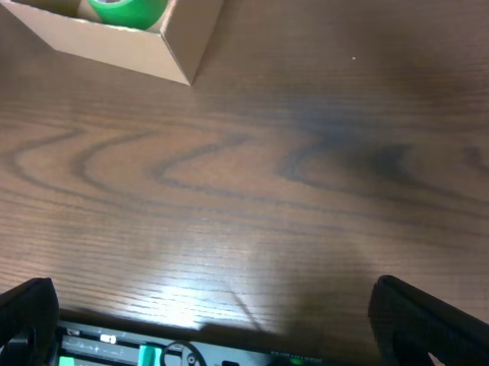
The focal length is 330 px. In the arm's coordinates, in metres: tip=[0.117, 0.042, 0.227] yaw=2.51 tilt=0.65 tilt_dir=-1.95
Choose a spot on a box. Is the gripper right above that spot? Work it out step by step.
Box: at (160, 51)
Spot straight below the gripper: (257, 264)
Offset right in the picture ~ -0.080 m
Offset up in the picture ~ 0.193 m
Picture right, in the arm's axes = (cos(yaw), sin(yaw)) = (cos(2.51), sin(2.51)) = (-0.807, 0.590)
Picture up, in the arm's axes = (-sin(yaw), cos(yaw)) = (-0.590, -0.807)
Move = offset right * picture right + offset up * picture up = -0.080 * (-0.807, 0.590) + 0.193 * (-0.590, -0.807) = (-0.049, -0.203) m
New position = tip + move = (0.117, 0.042) + (-0.049, -0.203) = (0.068, -0.161) m
Length of the move = sqrt((-0.049)**2 + (-0.203)**2) = 0.209 m
Lined up (within 0.02 m)? 0.209 >= 0.02, so no
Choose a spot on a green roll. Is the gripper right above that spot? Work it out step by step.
Green roll: at (138, 18)
Spot straight below the gripper: (257, 264)
Offset right in the picture ~ -0.125 m
Offset up in the picture ~ 0.267 m
Picture right, in the arm's axes = (cos(yaw), sin(yaw)) = (cos(2.51), sin(2.51)) = (-0.807, 0.590)
Picture up, in the arm's axes = (-sin(yaw), cos(yaw)) = (-0.590, -0.807)
Move = offset right * picture right + offset up * picture up = -0.125 * (-0.807, 0.590) + 0.267 * (-0.590, -0.807) = (-0.057, -0.289) m
New position = tip + move = (0.117, 0.042) + (-0.057, -0.289) = (0.060, -0.247) m
Length of the move = sqrt((-0.057)**2 + (-0.289)**2) = 0.295 m
Lined up (within 0.02 m)? 0.295 >= 0.02, so no
